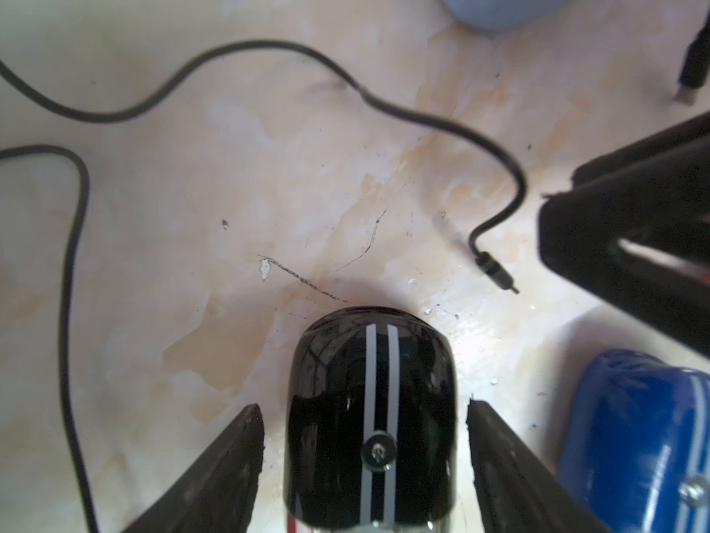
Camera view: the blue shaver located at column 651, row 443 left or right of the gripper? Right.
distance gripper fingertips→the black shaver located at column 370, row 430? 11 millimetres.
